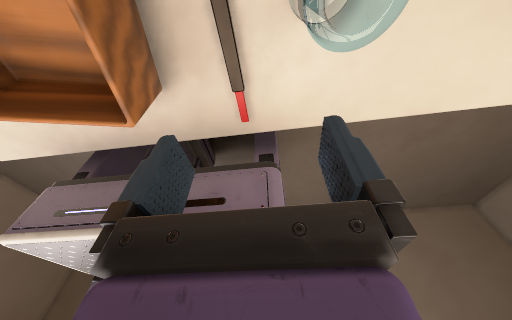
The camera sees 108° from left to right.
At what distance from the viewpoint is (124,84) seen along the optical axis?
246 millimetres

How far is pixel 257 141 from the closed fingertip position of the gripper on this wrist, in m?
0.380

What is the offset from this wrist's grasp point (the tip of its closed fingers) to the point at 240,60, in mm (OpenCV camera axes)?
(-23, -161, 188)

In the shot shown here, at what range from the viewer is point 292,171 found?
1666mm

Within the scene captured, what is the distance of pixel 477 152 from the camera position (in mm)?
1493

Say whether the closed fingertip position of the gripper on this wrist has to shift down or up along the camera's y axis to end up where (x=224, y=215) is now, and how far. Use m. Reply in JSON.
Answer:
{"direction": "down", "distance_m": 0.029}

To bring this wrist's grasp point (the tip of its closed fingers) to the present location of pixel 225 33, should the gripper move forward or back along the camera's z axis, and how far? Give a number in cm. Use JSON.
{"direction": "forward", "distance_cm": 15.0}

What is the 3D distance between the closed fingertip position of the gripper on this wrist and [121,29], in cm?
25.0

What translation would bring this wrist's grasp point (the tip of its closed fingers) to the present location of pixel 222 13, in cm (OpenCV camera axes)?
(-4.4, -19.8, 13.3)

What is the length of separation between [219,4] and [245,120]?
0.193 meters

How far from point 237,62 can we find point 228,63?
0.60 inches

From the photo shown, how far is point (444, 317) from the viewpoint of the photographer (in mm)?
1493

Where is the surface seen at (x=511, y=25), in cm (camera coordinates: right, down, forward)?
(38.7, -20.4, 28.3)

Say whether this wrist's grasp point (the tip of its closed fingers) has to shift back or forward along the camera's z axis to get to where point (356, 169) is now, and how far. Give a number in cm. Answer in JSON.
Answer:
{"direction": "back", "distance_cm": 4.9}

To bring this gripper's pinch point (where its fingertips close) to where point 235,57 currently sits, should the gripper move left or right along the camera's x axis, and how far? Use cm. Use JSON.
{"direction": "left", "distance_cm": 3.0}

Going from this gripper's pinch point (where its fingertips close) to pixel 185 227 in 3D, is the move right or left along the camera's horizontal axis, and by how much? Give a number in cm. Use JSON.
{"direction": "left", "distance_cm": 2.1}

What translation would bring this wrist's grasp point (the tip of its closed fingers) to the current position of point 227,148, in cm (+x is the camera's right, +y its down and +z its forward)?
(-22.0, -8.2, 133.7)

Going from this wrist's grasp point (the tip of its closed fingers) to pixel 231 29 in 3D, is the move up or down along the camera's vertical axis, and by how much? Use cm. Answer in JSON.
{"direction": "up", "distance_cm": 18.5}

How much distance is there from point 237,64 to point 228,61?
0.050 feet

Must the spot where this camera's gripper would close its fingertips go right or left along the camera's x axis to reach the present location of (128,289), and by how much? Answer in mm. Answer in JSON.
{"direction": "left", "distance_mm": 34}
